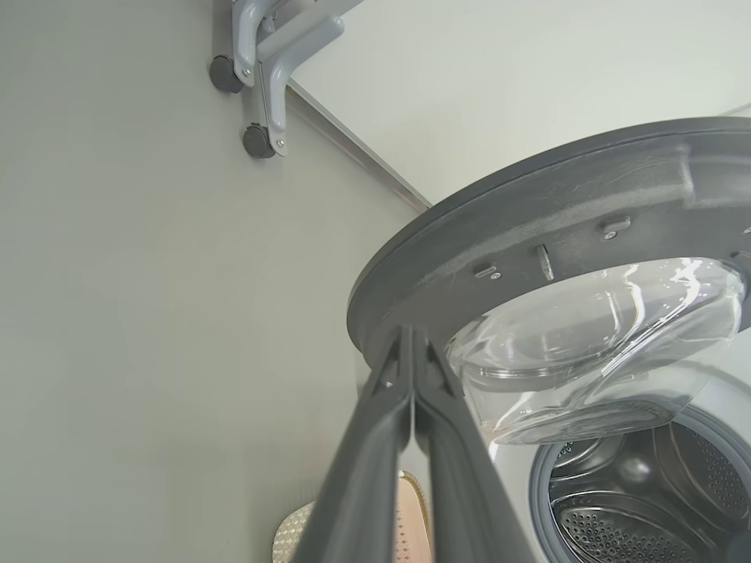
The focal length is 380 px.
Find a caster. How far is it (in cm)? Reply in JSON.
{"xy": [225, 80], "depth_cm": 67.7}
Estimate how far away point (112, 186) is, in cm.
45.8
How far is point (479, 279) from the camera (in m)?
0.260
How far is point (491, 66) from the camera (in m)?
0.791
